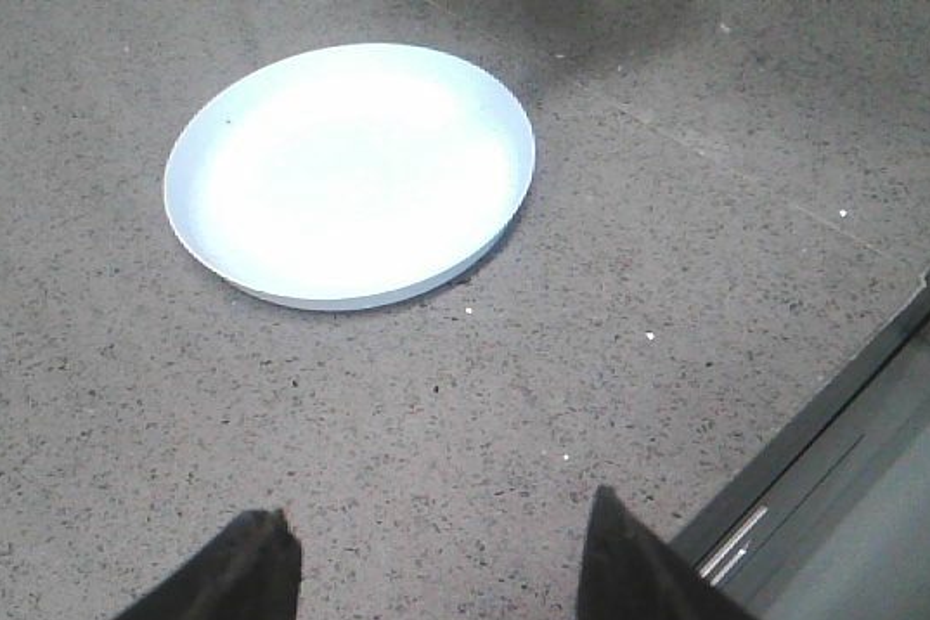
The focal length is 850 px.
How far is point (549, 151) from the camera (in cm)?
44.0
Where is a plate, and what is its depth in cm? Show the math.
Location: (347, 177)
Edges: (165, 176), (530, 176)
Span in pixels = 530 - 165 = 365 px
Physical span: about 18.0 cm
Depth = focal length * physical span / span in pixels = 850 * 18.0 / 365 = 41.9 cm
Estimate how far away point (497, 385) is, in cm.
35.9
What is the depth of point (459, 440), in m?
0.345
